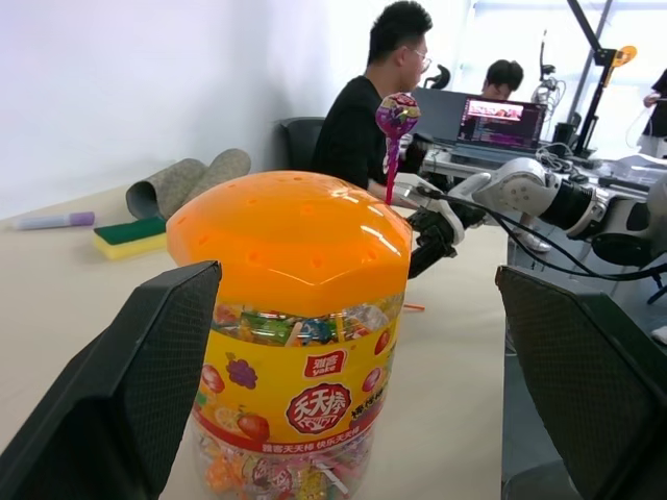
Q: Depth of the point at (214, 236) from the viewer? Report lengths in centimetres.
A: 17.6 centimetres
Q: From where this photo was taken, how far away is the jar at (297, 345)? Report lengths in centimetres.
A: 17.6 centimetres
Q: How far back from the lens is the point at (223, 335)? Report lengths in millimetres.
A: 181 millimetres
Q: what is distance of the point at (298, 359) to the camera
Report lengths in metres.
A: 0.179 metres
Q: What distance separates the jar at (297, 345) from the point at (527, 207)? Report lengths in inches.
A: 14.6 inches
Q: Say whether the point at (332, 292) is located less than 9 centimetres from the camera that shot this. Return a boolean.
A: false
